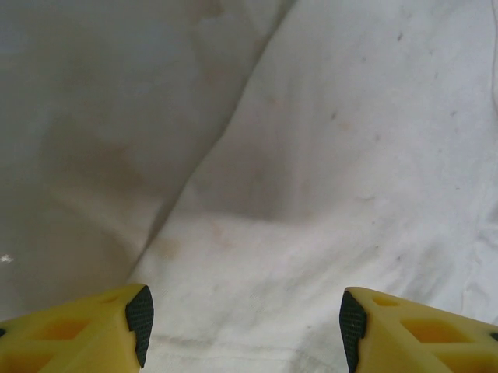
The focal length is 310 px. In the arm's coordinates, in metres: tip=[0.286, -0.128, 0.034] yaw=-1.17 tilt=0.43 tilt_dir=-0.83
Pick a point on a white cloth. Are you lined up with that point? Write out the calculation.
White cloth: at (350, 175)
Spot straight below the gripper: (223, 266)
Gap right in the image ≈ 0.053 m
Gap up in the image ≈ 0.030 m
Image right, in the arm's axes = (cos(yaw), sin(yaw)) = (cos(-1.17), sin(-1.17)) = (0.390, -0.921)
Image up, in the arm's axes = (-sin(yaw), cos(yaw)) = (0.921, 0.390)
Move = gap right * image right + gap up * image up = 0.053 * (0.390, -0.921) + 0.030 * (0.921, 0.390) = (0.048, -0.037) m
Goal = tip + move = (0.286, -0.128) + (0.048, -0.037) = (0.334, -0.165) m
Distance to move = sqrt(0.048^2 + (-0.037)^2) = 0.061 m
Lined up (within 0.02 m)? 0.061 >= 0.02, so no
